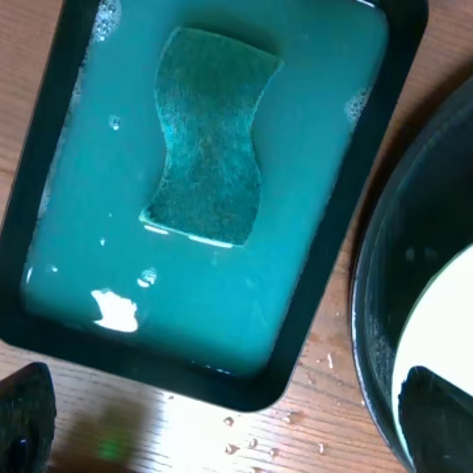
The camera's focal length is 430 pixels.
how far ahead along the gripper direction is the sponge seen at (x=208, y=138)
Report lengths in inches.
6.9 in
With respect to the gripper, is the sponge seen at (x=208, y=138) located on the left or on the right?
left
